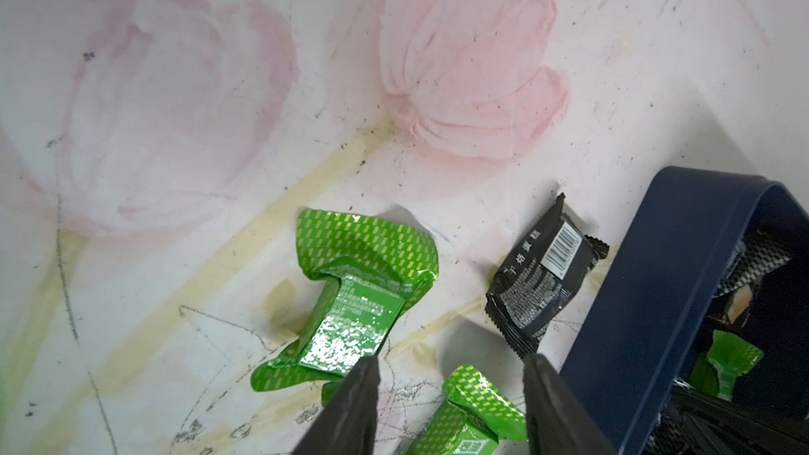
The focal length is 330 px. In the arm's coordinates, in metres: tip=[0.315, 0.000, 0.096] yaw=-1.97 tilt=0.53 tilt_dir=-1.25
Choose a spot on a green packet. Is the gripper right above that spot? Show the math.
Green packet: at (375, 259)
Where the gripper would land: (396, 286)
Offset right in the picture ≈ -0.007 m
Offset up in the picture ≈ 0.012 m
Picture right, in the arm's axes = (cos(yaw), sin(yaw)) = (cos(-1.97), sin(-1.97)) = (-0.389, -0.921)
Picture up, in the arm's axes = (-sin(yaw), cos(yaw)) = (0.921, -0.389)
Move = offset right × picture right + offset up × picture up = -0.007 × (-0.389, -0.921) + 0.012 × (0.921, -0.389) = (0.014, 0.002) m
New position = tip + move = (0.315, 0.000) + (0.014, 0.002) = (0.329, 0.002) m
Length of the move = √(0.014² + 0.002²) = 0.014 m
Lined up (within 0.02 m)? 0.014 < 0.02, so yes
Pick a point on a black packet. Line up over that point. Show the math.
Black packet: at (547, 265)
Where the gripper would land: (396, 286)
Offset right in the picture ≈ 0.081 m
Offset up in the picture ≈ 0.001 m
Picture right, in the arm's axes = (cos(yaw), sin(yaw)) = (cos(-1.97), sin(-1.97)) = (-0.389, -0.921)
Picture up, in the arm's axes = (-sin(yaw), cos(yaw)) = (0.921, -0.389)
Move = offset right × picture right + offset up × picture up = 0.081 × (-0.389, -0.921) + 0.001 × (0.921, -0.389) = (-0.031, -0.075) m
New position = tip + move = (0.315, 0.000) + (-0.031, -0.075) = (0.284, -0.075) m
Length of the move = √((-0.031)² + (-0.075)²) = 0.081 m
Lined up before the move (within 0.02 m)? 0.081 ≥ 0.02, so no
